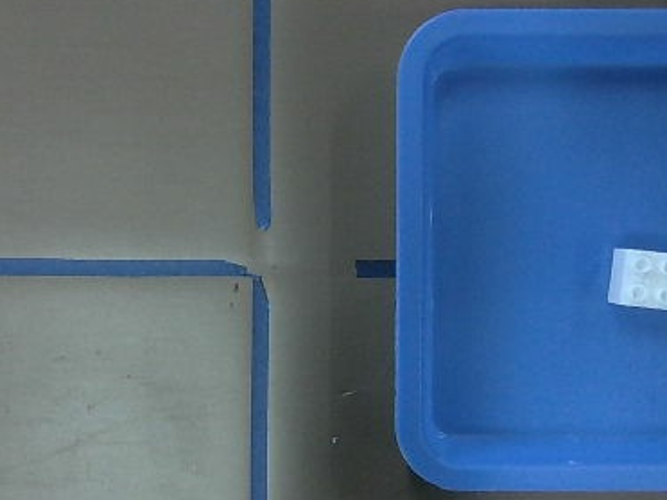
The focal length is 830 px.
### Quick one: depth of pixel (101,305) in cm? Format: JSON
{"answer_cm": 48.9}

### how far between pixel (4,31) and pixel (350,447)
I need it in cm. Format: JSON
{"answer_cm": 32.1}

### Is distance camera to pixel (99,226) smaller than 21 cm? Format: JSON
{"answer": false}

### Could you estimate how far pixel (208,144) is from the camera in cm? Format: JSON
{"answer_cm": 48.9}

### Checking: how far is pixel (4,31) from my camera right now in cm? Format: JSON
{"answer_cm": 48.3}

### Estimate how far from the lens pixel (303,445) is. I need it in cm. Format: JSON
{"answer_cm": 49.5}

